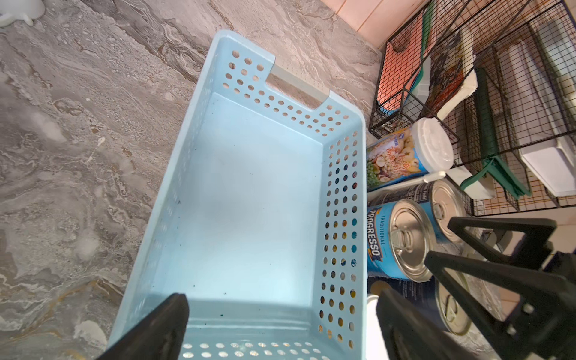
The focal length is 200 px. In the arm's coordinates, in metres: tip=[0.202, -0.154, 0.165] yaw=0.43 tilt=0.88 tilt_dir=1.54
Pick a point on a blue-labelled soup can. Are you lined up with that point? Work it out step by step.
Blue-labelled soup can: at (399, 225)
Spot straight below the gripper: (219, 269)
Gap right in the image ≈ 0.168 m
Gap up in the image ≈ 0.042 m
Image right, in the arm's axes = (cos(yaw), sin(yaw)) = (cos(0.43), sin(0.43)) = (0.909, 0.417)
Image up, in the arm's axes = (-sin(yaw), cos(yaw)) = (-0.417, 0.909)
Move = gap right × image right + gap up × image up = 0.168 × (0.909, 0.417) + 0.042 × (-0.417, 0.909) = (0.135, 0.108) m
New position = tip + move = (0.202, -0.154) + (0.135, 0.108) = (0.337, -0.046) m
Length of the move = √(0.135² + 0.108²) = 0.173 m
Lined up (within 0.02 m)? 0.173 ≥ 0.02, so no
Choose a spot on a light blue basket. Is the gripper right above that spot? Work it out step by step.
Light blue basket: at (255, 240)
Spot straight below the gripper: (219, 269)
Gap right in the image ≈ 0.041 m
Gap up in the image ≈ 0.030 m
Image right, in the arm's axes = (cos(yaw), sin(yaw)) = (cos(0.43), sin(0.43)) = (0.909, 0.417)
Image up, in the arm's axes = (-sin(yaw), cos(yaw)) = (-0.417, 0.909)
Move = gap right × image right + gap up × image up = 0.041 × (0.909, 0.417) + 0.030 × (-0.417, 0.909) = (0.025, 0.044) m
New position = tip + move = (0.202, -0.154) + (0.025, 0.044) = (0.227, -0.110) m
Length of the move = √(0.025² + 0.044²) = 0.051 m
Lined up (within 0.02 m)? 0.051 ≥ 0.02, so no
